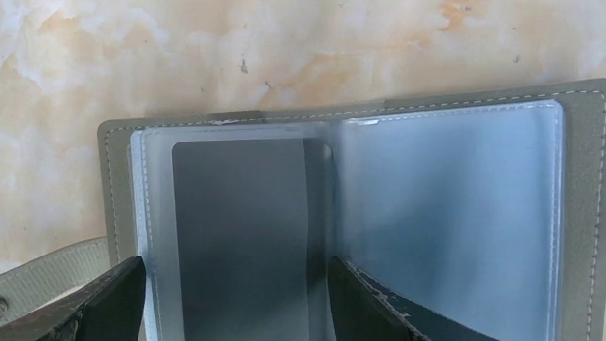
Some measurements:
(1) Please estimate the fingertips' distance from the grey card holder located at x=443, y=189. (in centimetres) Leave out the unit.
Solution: 7.1
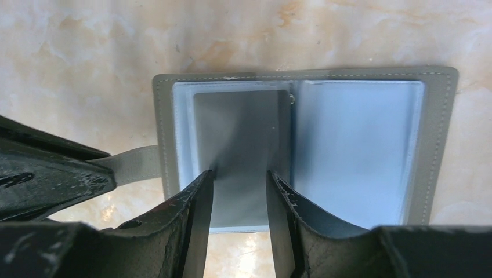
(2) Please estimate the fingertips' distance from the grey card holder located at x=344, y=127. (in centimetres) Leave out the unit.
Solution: 6.6
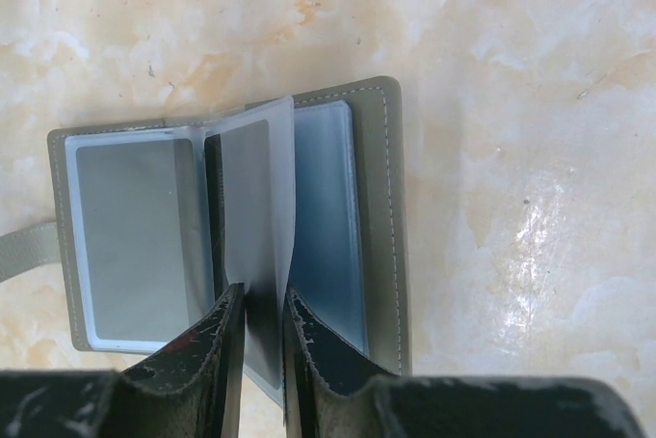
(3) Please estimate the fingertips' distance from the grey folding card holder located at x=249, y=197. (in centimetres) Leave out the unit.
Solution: 3.4
